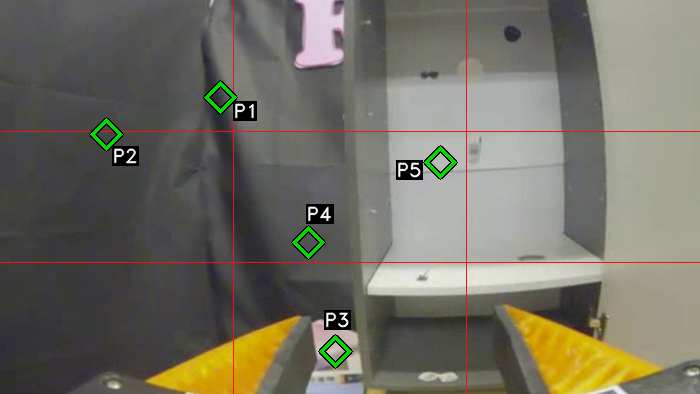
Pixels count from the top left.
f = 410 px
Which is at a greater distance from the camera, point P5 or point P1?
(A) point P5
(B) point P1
B
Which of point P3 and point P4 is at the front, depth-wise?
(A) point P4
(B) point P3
B
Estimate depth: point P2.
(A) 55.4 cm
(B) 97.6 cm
B
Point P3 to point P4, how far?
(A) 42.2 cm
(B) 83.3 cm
A
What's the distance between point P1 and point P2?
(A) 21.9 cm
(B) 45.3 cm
B
